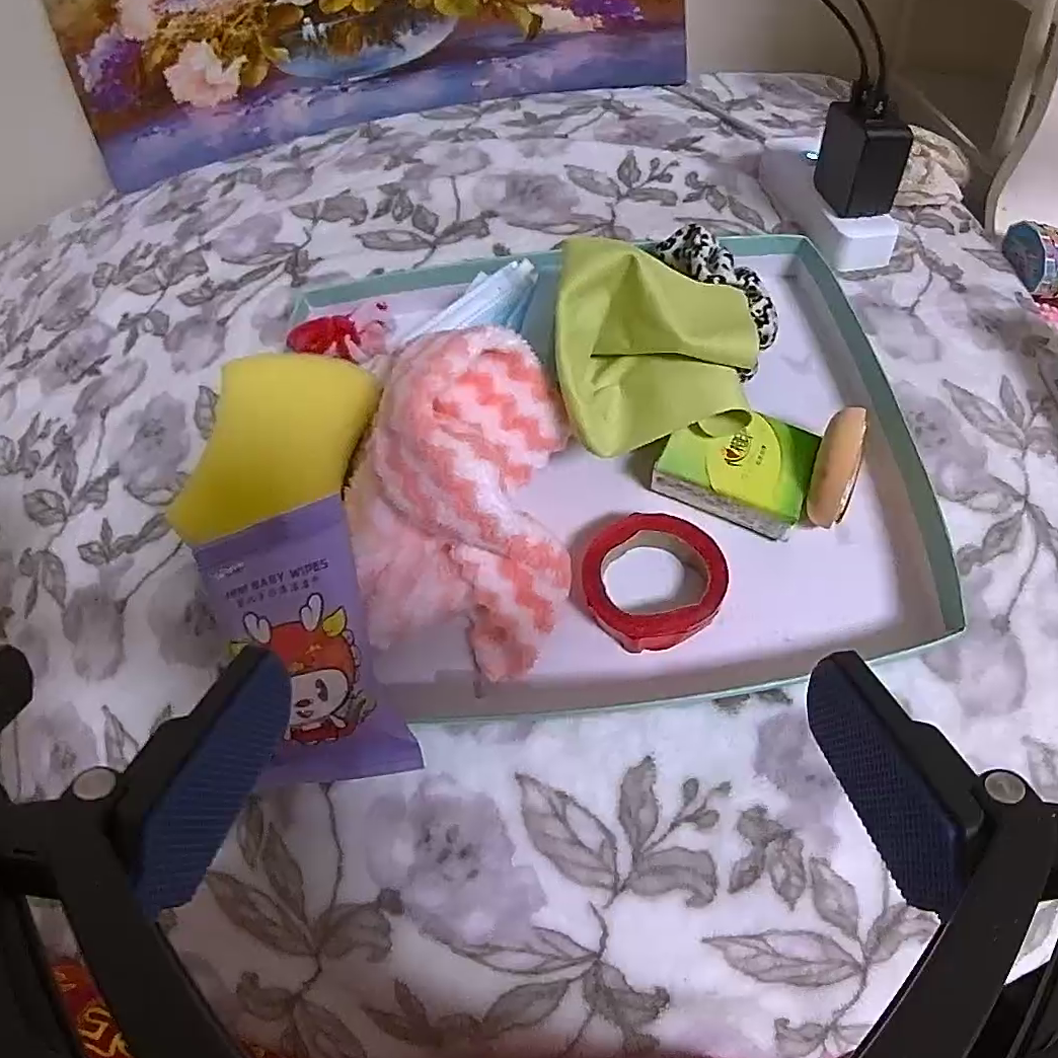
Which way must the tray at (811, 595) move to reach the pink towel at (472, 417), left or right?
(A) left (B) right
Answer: (A)
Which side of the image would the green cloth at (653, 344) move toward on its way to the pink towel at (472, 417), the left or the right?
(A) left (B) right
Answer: (A)
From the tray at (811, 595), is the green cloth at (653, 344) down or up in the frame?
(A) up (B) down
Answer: (A)
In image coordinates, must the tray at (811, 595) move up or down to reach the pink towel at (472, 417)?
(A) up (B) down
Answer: (A)
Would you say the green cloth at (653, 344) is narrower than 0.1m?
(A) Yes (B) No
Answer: (A)
